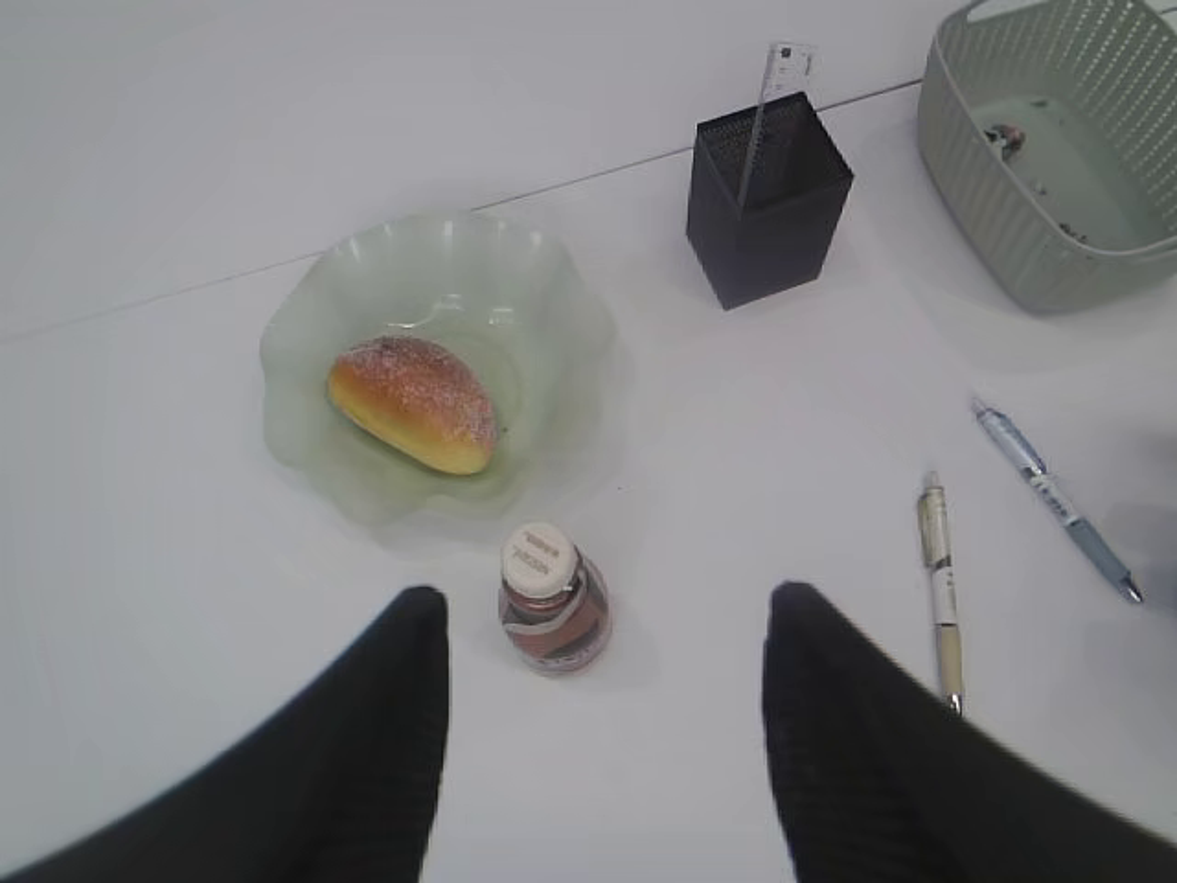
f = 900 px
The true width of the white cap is 3 centimeters.
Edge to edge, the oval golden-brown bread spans 7 centimeters.
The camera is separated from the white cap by 38 centimeters.
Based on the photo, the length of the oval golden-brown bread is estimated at 11 centimeters.
